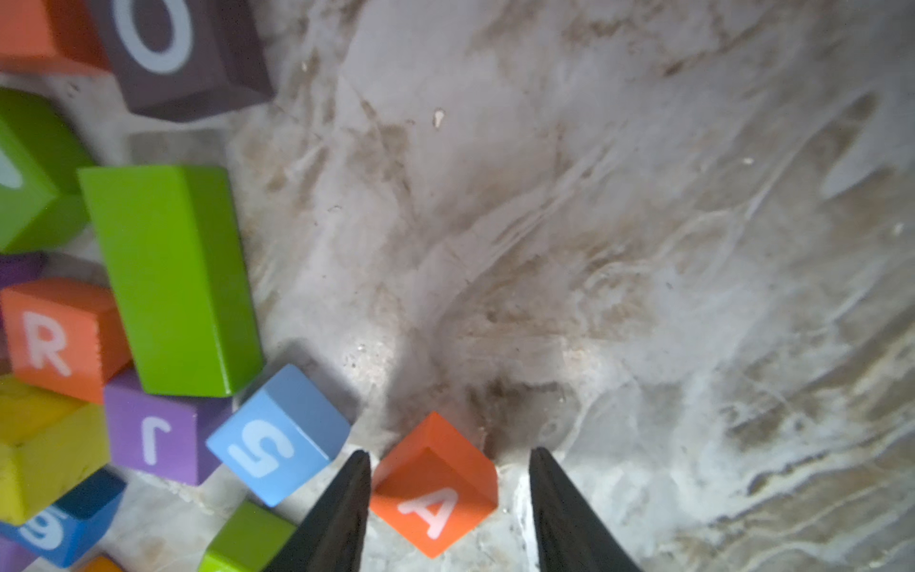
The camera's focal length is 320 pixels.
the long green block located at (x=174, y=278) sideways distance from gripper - 7.3 cm left
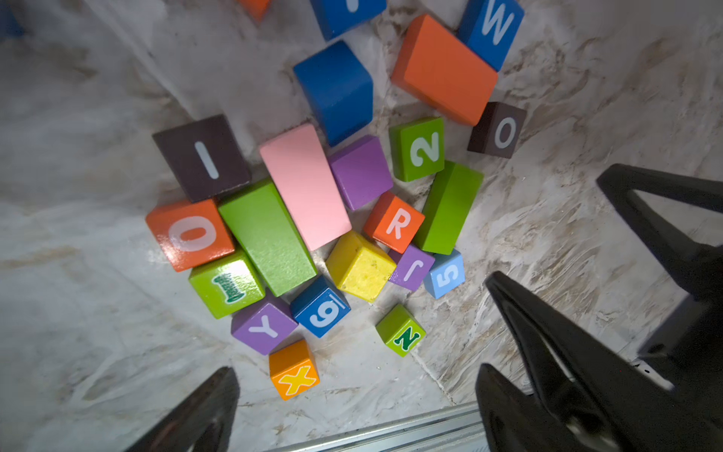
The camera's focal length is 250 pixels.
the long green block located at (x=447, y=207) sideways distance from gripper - 6.3 cm right
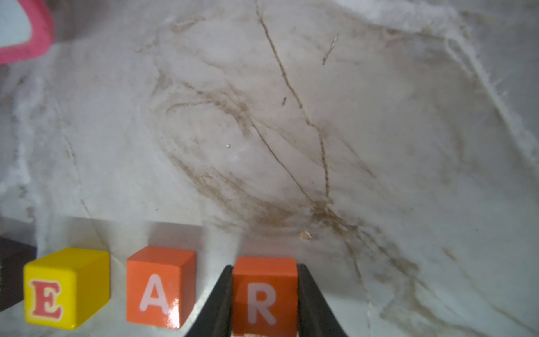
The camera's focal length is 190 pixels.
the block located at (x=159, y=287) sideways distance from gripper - 5.2 cm left
